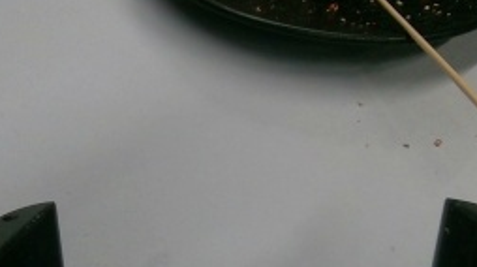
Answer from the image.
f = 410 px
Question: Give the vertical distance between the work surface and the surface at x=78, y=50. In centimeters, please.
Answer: 0.0

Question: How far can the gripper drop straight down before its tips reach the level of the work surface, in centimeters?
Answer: 2.2

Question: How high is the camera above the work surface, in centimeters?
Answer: 12.0

